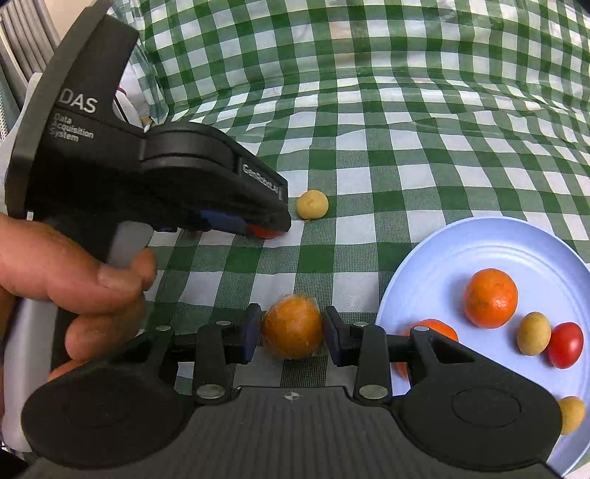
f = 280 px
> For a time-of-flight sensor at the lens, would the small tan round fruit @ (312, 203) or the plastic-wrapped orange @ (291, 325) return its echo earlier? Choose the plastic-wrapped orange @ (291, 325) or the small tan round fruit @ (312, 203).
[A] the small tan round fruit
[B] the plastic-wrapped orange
B
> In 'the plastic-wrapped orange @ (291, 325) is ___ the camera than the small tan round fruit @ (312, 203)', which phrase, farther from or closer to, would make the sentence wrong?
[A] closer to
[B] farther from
B
